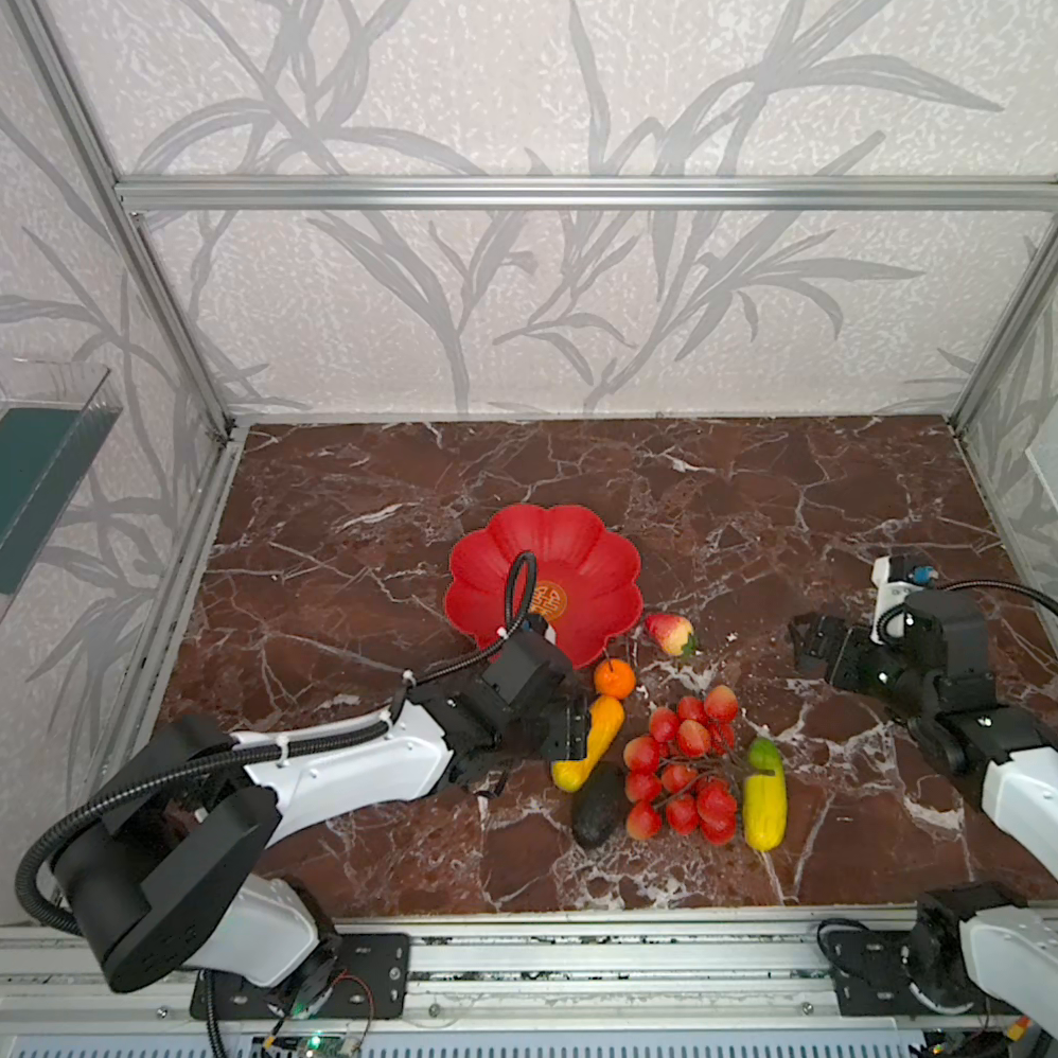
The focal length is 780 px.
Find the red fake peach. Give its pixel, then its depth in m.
(675, 634), 0.949 m
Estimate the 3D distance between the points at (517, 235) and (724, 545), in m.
0.507
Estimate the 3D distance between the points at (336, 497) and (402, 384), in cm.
21.3
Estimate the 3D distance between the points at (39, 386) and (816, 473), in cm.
102.3
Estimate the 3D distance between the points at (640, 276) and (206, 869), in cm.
88.7
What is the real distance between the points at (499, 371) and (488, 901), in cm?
73.2
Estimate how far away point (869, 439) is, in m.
1.219
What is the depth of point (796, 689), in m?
0.952
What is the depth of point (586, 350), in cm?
118.8
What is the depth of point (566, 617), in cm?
101.3
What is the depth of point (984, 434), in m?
1.253
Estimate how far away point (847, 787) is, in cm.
87.5
